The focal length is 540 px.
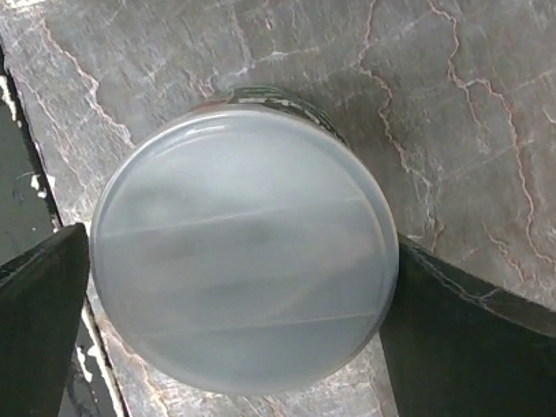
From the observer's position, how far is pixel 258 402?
8.30 inches

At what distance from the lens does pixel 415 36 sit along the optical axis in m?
0.167

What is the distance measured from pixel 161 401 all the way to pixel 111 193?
127mm

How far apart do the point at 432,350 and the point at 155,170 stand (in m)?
0.066

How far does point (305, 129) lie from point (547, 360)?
6.0 cm

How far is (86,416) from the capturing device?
0.214 m

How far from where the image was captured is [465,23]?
16.6 centimetres

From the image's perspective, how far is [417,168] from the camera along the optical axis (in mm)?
181

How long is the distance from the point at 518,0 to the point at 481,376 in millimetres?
124

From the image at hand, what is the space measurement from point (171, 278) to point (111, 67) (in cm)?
8.7

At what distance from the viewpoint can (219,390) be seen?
5.10 inches

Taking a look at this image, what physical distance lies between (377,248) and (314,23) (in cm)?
8.3

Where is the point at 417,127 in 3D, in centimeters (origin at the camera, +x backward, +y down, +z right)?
(-17.6, -2.6, 4.5)

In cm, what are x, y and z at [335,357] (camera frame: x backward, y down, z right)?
(-12.5, 3.4, 1.3)

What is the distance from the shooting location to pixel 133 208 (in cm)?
11.3

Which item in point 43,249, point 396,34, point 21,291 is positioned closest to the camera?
point 21,291

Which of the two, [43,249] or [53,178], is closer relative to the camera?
[43,249]

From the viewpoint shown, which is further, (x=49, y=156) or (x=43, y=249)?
(x=49, y=156)

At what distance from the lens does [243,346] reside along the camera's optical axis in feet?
0.407

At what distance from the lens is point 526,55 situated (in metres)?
0.169

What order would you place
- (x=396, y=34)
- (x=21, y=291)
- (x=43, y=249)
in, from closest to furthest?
1. (x=21, y=291)
2. (x=43, y=249)
3. (x=396, y=34)

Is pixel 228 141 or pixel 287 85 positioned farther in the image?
pixel 287 85

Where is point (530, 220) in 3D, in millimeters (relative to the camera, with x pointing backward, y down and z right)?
(-186, 4, 84)
